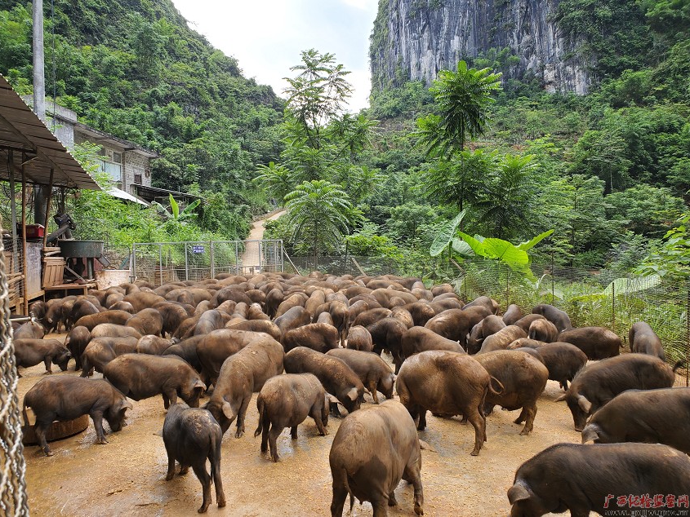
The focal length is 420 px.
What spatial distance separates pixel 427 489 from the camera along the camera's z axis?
3.99 m

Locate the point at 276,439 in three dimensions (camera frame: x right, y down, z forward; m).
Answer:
(-0.78, 2.07, 4.83)

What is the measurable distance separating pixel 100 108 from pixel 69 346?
3415 centimetres

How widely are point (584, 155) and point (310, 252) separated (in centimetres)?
2356

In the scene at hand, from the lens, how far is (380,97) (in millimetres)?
75200

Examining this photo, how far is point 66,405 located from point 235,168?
35.7 meters

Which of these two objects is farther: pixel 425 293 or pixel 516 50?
pixel 516 50

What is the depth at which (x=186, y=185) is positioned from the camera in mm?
35506

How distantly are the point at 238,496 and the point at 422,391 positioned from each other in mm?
2143

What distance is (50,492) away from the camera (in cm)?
396

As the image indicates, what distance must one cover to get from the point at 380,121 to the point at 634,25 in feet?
114

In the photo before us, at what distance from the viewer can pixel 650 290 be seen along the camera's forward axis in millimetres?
8019

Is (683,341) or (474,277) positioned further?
(474,277)

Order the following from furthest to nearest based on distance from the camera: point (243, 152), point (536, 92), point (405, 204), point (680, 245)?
point (536, 92) → point (243, 152) → point (405, 204) → point (680, 245)

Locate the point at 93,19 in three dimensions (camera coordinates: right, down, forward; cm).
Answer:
(-2694, -2559, 4536)

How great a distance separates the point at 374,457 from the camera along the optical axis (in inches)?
123

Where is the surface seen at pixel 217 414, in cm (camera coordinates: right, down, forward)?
(-138, 170, 460)

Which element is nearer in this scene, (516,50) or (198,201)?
(198,201)

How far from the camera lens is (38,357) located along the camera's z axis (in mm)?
6842

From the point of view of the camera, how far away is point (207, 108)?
50.6 m

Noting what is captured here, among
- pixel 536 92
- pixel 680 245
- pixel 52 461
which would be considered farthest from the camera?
pixel 536 92

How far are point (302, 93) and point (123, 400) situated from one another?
22369 millimetres

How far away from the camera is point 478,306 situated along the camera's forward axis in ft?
29.8
